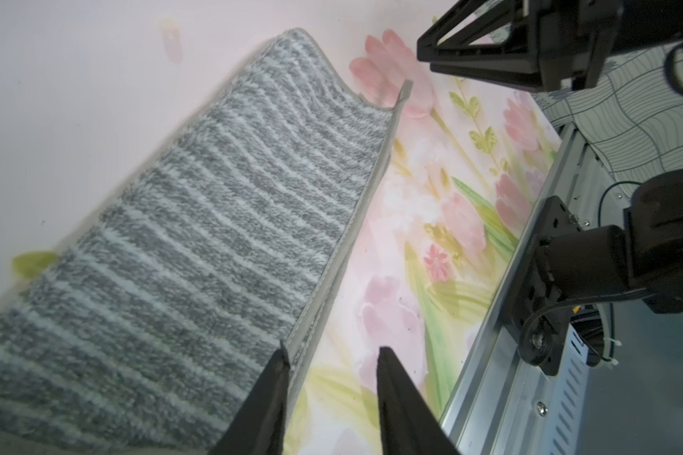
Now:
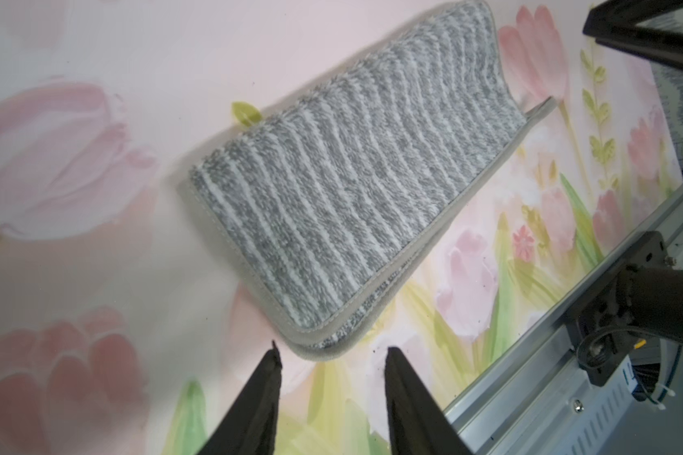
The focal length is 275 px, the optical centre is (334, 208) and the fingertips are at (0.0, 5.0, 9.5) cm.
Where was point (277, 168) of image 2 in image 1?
[83, 318]
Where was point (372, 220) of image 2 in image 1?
[248, 308]
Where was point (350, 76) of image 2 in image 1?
[163, 163]
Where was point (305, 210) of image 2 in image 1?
[149, 346]
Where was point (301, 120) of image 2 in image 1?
[102, 245]
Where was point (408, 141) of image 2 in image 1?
[268, 199]
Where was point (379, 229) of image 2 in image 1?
[261, 314]
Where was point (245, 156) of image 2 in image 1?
[20, 330]
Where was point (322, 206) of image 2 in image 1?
[174, 327]
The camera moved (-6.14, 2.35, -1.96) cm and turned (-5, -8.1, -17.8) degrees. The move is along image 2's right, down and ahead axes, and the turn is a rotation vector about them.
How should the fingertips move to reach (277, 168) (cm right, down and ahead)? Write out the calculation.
In image 1: (83, 318)
Lens distortion: small
With the camera's turn undone = (83, 318) rotated by (5, 8.1, 17.8) degrees = (135, 216)
Shift in x = 135 − 277 = -142 px
Pixels from centre = 135 − 334 = -199 px
Depth = (focal length × move right − pixels from centre × move ahead) / shift = (275 × (-6.14) − (-199) × (-1.96)) / (-142) = (-1688.5 − 390.04) / (-142) = -2078.54 / (-142) = 14.6 cm
Right of the camera = (x − centre x) × depth / focal length = (277 − 334) × 14.6 / 275 = -3.0 cm
Down from the camera = (y − centre y) × depth / focal length = (168 − 208) × 14.6 / 275 = -2.1 cm
Offset = (right, down, depth) − fingertips = (-3.0, -2.1, 14.6) − (0.0, 5.0, 9.5) = (-3.0, -7.1, 5.1) cm
Between the fingers? no
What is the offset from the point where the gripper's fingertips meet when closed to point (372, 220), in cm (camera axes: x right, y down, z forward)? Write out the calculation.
In image 1: (248, 308)
Lens distortion: small
With the camera's turn undone = (248, 308) rotated by (5, 8.1, 17.8) degrees = (269, 256)
Shift in x = 269 − 372 = -103 px
Pixels from centre = 269 − 334 = -65 px
Depth = (focal length × move right − pixels from centre × move ahead) / shift = (275 × (-6.14) − (-65) × (-1.96)) / (-103) = (-1688.5 − 127.4) / (-103) = -1815.9 / (-103) = 17.6 cm
Right of the camera = (x − centre x) × depth / focal length = (372 − 334) × 17.6 / 275 = 2.4 cm
Down from the camera = (y − centre y) × depth / focal length = (220 − 208) × 17.6 / 275 = 0.8 cm
Offset = (right, down, depth) − fingertips = (2.4, 0.8, 17.6) − (0.0, 5.0, 9.5) = (2.4, -4.2, 8.1) cm
Between the fingers? no
